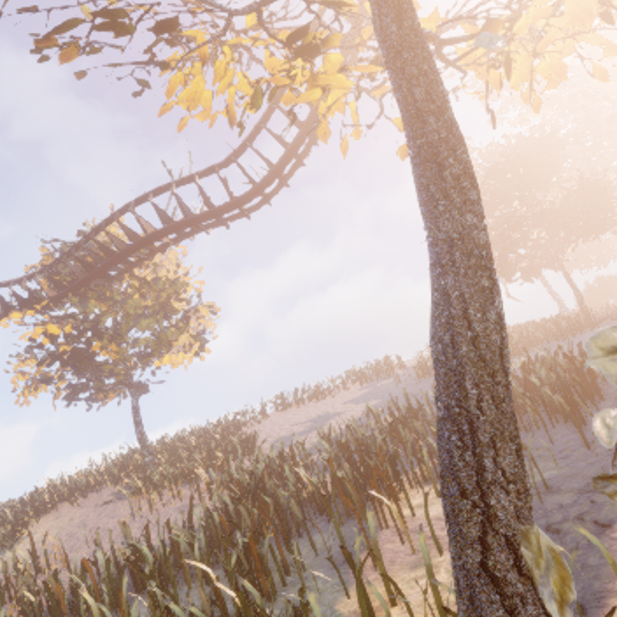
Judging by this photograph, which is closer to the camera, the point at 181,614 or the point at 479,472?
the point at 479,472

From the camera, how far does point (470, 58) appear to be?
23.4 feet

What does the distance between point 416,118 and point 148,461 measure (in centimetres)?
2331

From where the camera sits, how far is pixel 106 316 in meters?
23.5

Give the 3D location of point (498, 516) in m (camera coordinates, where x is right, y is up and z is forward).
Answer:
(1.12, -1.18, 3.51)

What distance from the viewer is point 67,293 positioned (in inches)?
934

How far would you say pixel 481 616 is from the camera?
11.8ft

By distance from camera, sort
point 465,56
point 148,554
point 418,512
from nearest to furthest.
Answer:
1. point 465,56
2. point 418,512
3. point 148,554

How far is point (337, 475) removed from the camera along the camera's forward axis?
37.0 ft

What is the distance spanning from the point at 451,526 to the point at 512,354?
87.7ft

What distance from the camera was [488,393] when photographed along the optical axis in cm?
358

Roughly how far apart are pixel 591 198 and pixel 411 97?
31096 millimetres

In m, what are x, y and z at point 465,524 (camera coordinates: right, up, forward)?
(0.95, -1.26, 3.61)

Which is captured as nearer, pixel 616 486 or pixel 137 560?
pixel 616 486

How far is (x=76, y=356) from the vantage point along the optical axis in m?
23.2

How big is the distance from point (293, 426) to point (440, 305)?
83.8 feet

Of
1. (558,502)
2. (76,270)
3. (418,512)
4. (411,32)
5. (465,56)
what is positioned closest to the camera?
(411,32)

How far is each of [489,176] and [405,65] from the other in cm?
3269

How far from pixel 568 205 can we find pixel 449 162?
102 ft

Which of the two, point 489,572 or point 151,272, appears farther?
point 151,272

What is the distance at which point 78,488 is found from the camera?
2825 cm

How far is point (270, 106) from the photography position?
17925 mm

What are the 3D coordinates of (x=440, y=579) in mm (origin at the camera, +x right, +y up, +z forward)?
(1594, -3150, 7273)
